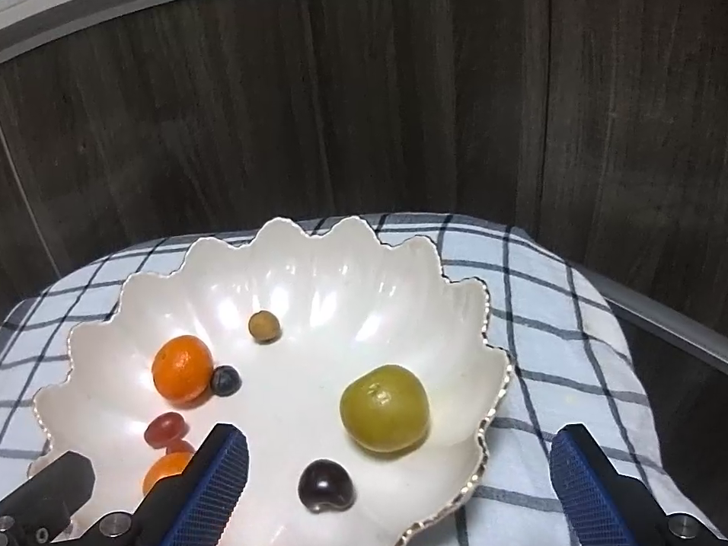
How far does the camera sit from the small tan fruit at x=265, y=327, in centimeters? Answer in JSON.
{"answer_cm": 32.9}
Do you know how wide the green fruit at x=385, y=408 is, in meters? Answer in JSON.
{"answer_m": 0.047}
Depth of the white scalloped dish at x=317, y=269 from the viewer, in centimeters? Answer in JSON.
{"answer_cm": 34.5}
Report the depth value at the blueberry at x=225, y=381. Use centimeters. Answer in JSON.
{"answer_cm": 29.5}
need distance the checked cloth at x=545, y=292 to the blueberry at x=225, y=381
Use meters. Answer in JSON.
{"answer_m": 0.247}
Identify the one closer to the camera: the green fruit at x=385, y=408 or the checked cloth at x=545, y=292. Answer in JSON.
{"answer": "green fruit"}
